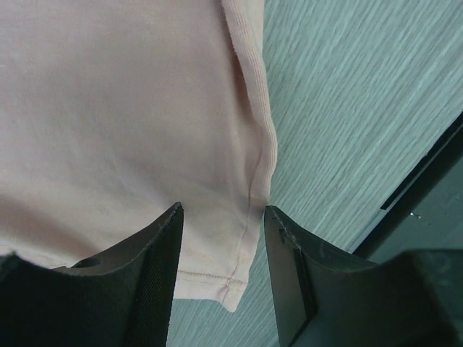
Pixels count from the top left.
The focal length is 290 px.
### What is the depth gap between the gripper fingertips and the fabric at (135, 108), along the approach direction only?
About 21 millimeters.

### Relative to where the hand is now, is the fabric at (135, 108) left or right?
Left.

